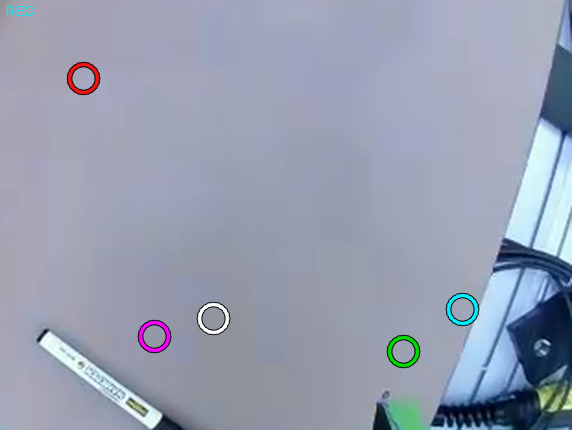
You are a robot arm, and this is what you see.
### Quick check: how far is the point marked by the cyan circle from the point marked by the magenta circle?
About 188 mm apart.

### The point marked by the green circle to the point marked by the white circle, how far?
It's about 118 mm.

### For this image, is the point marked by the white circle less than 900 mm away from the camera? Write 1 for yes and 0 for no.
1

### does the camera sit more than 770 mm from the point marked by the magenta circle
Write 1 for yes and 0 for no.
0

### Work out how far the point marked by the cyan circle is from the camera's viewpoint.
401 mm.

